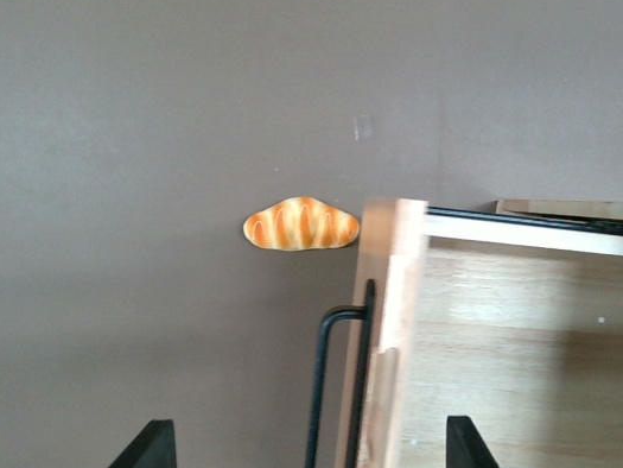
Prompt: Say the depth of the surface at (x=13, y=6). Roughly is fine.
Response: roughly 54 cm

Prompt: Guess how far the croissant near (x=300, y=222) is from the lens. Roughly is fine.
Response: roughly 53 cm

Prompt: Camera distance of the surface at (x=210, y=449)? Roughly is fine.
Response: roughly 59 cm

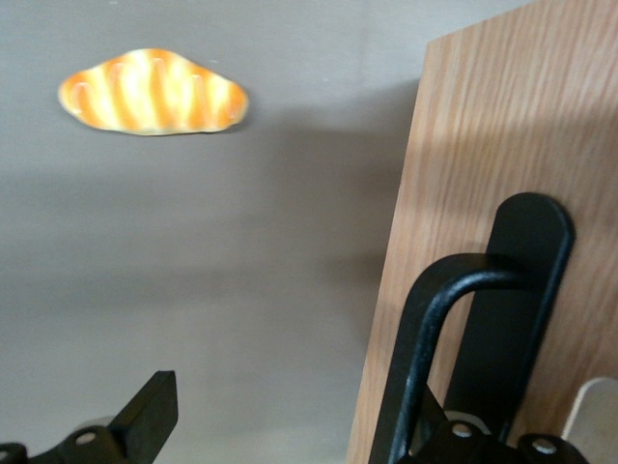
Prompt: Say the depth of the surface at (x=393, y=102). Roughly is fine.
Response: roughly 35 cm

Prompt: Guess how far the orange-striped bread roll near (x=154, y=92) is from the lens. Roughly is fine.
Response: roughly 28 cm

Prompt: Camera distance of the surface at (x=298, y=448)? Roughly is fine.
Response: roughly 46 cm

